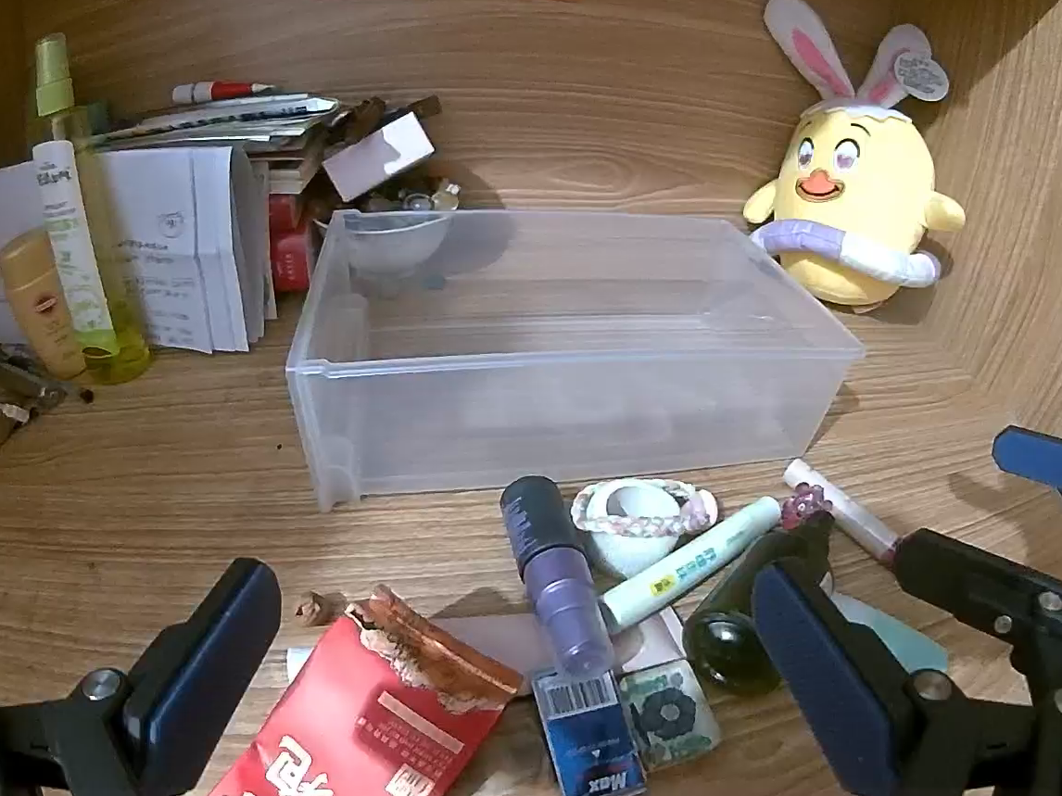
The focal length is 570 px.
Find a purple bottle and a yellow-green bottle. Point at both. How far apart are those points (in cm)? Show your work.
Purple bottle: at (540, 532), depth ≈ 20.5 cm
Yellow-green bottle: at (77, 219), depth ≈ 23.3 cm
Difference across the image ≈ 29.2 cm
Depth difference = 23.3 − 20.5 = 2.8 cm
Total distance = √(difference across the image² + depth difference²) = √(29.2² + 2.8²) = 29.3 cm
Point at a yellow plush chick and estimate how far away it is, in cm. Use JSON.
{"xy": [853, 202], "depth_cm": 36.1}
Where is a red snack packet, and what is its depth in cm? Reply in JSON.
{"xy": [390, 703], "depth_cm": 13.8}
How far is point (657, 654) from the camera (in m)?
0.183
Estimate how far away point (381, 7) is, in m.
0.346
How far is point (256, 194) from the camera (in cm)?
30.4
